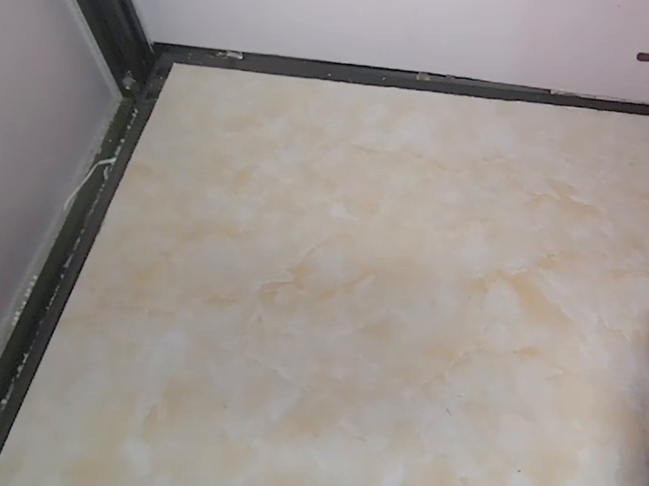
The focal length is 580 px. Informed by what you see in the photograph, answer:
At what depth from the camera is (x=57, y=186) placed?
53.4 centimetres

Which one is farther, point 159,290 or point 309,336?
point 159,290

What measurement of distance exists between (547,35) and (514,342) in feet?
0.903

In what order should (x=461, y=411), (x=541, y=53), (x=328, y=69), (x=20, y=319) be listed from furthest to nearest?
(x=328, y=69)
(x=541, y=53)
(x=20, y=319)
(x=461, y=411)

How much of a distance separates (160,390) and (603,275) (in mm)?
311

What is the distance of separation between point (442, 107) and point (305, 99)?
0.382 ft

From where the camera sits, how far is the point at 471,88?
54.3cm

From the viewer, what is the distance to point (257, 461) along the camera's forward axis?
0.354 meters

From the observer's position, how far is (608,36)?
494 mm

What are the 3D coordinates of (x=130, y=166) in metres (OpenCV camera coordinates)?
(-0.140, -0.051, 0.501)

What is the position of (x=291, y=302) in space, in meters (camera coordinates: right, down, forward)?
(-0.019, 0.039, 0.415)

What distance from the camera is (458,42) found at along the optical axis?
20.93 inches

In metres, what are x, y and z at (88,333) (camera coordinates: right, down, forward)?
(-0.147, 0.058, 0.419)

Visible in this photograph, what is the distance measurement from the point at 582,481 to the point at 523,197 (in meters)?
0.213

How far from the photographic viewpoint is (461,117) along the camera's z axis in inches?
19.82

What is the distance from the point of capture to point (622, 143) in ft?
1.542

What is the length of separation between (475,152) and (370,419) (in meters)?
0.232

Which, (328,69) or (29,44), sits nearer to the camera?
(29,44)

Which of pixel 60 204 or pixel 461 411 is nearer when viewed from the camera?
pixel 461 411

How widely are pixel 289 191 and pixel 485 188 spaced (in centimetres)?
15.3

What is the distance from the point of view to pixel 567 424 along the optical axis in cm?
34.0

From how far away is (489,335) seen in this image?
382mm

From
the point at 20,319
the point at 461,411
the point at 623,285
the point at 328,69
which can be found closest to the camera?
the point at 461,411
